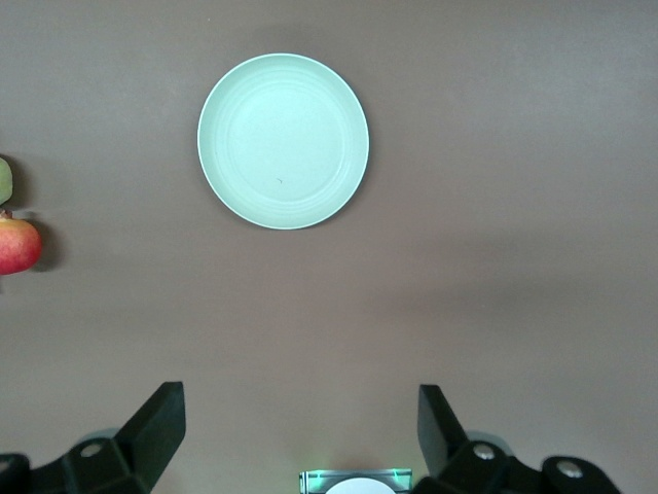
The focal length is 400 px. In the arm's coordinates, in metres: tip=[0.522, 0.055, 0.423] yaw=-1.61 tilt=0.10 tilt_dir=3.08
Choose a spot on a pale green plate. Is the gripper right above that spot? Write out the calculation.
Pale green plate: pixel (284, 141)
Going straight down, the gripper lands at: (321, 226)
Gap right in the image ≈ -0.048 m
Gap up in the image ≈ 0.118 m
Image right, in the arm's axes = (cos(yaw), sin(yaw)) = (cos(-1.61), sin(-1.61)) = (-0.039, -0.999)
Image up, in the arm's axes = (-sin(yaw), cos(yaw)) = (0.999, -0.039)
Move = gap right * image right + gap up * image up = -0.048 * (-0.039, -0.999) + 0.118 * (0.999, -0.039) = (0.120, 0.043) m
Target = tip + move = (0.522, 0.055) + (0.120, 0.043) = (0.642, 0.098) m
Distance to move = sqrt(0.120^2 + 0.043^2) = 0.127 m
Lined up (within 0.02 m)? 0.127 >= 0.02, so no
